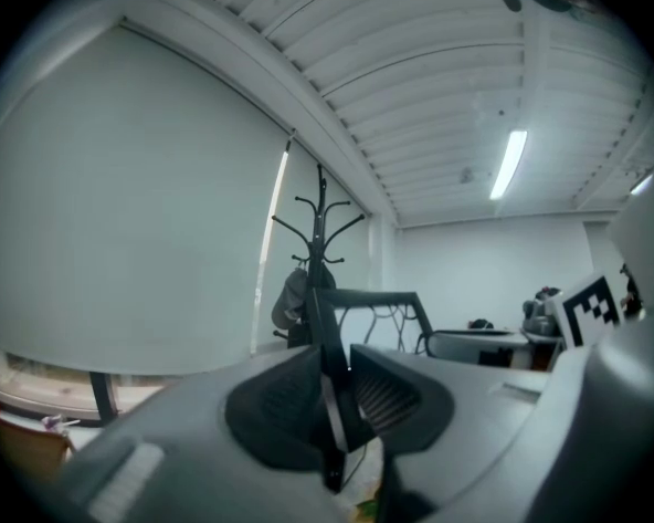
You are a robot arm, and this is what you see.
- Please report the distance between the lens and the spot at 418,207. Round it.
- Close to 266 cm.
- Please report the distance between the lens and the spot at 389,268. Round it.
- Close to 255 cm.
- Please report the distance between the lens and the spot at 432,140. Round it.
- Close to 138 cm.
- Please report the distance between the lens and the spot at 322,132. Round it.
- Close to 130 cm.
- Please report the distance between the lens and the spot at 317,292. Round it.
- Close to 13 cm.
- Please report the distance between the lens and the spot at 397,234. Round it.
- Close to 320 cm.
